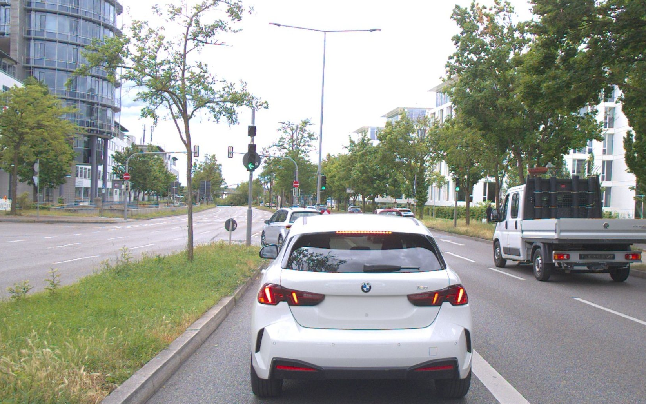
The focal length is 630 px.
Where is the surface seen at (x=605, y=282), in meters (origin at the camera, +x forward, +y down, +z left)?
(13.78, 1.69, -6.27)

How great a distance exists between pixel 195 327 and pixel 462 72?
24797 millimetres

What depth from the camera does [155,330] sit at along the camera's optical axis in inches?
275

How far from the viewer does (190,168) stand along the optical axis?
13892mm

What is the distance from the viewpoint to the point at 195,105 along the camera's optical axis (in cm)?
1403

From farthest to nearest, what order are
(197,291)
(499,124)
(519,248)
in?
(499,124), (519,248), (197,291)

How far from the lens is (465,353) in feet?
15.1

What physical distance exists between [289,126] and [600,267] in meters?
66.4

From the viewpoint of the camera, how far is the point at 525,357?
665cm

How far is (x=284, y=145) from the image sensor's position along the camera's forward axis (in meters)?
78.7

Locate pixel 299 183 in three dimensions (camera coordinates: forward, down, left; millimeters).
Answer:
(56674, -1567, 2114)

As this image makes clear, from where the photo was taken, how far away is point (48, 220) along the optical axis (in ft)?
159

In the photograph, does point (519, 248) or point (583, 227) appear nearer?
point (583, 227)

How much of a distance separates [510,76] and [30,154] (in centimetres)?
4098

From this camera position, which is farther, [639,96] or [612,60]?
[612,60]

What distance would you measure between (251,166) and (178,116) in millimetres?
6429

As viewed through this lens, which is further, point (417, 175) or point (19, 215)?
point (417, 175)

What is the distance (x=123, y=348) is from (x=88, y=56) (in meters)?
9.31

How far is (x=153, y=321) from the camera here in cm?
744

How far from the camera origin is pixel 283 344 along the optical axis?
457cm

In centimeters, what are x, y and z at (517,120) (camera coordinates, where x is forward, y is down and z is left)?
(2879, -358, -894)

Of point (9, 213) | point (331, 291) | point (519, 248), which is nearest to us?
point (331, 291)

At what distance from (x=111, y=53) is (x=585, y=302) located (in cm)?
1059
